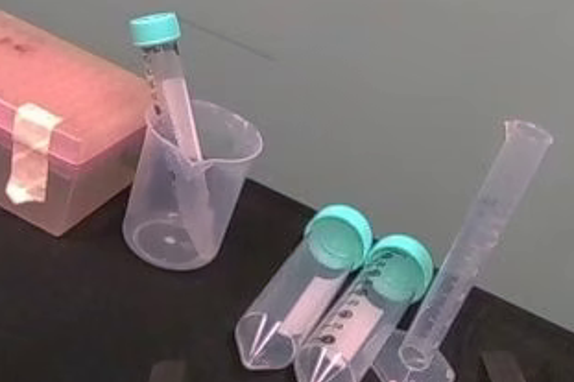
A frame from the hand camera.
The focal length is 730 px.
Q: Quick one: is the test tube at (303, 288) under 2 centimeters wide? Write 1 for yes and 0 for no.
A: 0
